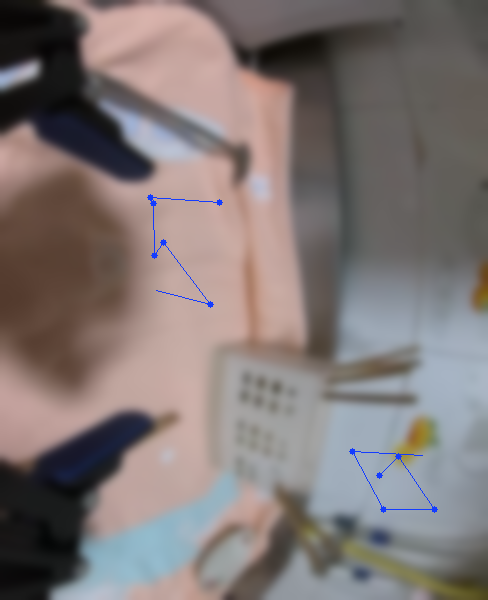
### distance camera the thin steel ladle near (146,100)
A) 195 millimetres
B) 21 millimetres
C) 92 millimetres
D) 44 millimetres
A

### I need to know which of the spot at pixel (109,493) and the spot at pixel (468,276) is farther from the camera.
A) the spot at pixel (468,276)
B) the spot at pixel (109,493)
A

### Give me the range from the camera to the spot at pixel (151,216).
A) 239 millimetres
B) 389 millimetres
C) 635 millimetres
A

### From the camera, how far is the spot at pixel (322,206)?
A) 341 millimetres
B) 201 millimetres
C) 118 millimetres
A

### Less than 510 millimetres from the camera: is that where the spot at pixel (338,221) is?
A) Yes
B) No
A

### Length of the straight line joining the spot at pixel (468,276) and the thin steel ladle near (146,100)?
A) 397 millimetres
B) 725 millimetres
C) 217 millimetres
A

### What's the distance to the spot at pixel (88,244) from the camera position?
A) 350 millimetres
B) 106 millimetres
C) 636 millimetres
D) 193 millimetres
D

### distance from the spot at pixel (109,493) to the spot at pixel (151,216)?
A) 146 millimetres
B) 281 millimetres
B

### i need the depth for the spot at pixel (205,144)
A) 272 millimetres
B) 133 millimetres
A

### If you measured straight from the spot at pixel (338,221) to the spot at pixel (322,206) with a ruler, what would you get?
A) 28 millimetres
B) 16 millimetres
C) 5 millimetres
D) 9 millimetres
A

